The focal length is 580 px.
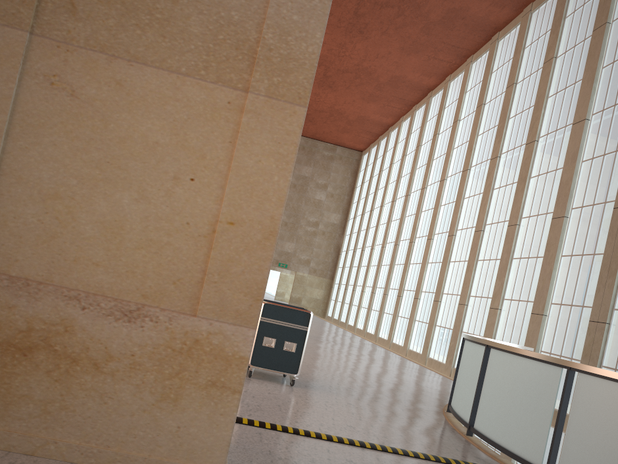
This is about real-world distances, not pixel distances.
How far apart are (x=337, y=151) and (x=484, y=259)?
36320mm

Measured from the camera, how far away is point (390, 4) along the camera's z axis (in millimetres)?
31104

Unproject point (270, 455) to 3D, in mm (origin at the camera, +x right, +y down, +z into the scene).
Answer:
(-432, 2512, 6372)

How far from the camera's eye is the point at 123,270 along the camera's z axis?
5092 millimetres

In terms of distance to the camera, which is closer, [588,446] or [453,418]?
[588,446]

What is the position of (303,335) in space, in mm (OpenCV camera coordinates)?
(-110, 2042, 11396)

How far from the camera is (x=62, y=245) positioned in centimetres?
504

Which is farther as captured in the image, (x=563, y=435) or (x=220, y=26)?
(x=563, y=435)

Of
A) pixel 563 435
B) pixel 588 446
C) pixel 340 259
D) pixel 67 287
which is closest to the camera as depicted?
pixel 67 287

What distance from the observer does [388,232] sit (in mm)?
43347

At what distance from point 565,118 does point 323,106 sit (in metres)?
29.1

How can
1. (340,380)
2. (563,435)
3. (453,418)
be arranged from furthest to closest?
(563,435)
(340,380)
(453,418)

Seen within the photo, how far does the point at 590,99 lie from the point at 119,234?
20.0 meters

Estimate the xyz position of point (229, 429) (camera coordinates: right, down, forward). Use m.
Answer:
(-0.72, 1.77, 5.09)

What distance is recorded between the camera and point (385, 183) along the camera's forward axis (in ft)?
156

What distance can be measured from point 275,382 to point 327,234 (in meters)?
49.0

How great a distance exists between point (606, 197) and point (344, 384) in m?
11.0

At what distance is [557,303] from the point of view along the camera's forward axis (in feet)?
64.5

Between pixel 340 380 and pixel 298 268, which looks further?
pixel 298 268

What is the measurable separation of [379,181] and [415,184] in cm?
1073

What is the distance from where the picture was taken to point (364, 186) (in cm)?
5655

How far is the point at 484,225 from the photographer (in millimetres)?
26960

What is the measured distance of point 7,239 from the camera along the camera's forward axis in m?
4.97
